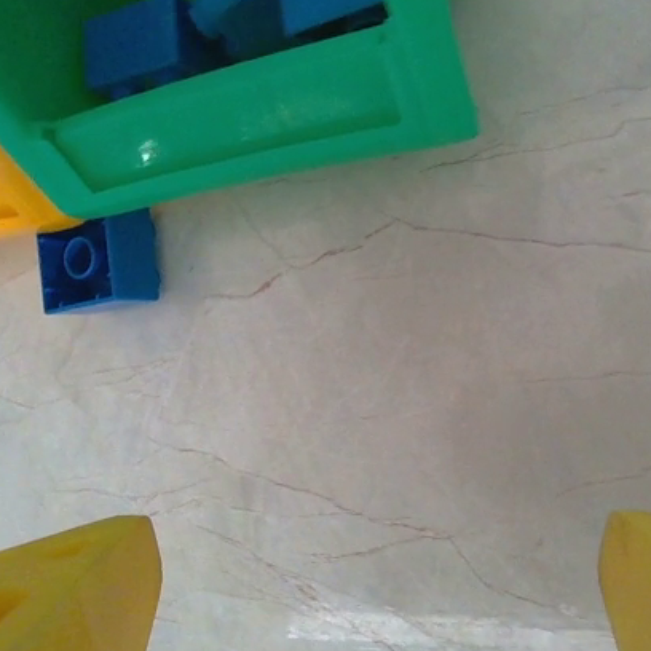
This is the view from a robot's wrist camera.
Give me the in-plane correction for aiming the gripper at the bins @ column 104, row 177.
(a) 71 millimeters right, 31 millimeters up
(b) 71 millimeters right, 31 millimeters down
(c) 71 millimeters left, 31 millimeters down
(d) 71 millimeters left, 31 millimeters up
(d) 71 millimeters left, 31 millimeters up
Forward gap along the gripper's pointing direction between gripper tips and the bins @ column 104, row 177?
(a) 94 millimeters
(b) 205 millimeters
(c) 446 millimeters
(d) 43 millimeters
(a) 94 millimeters
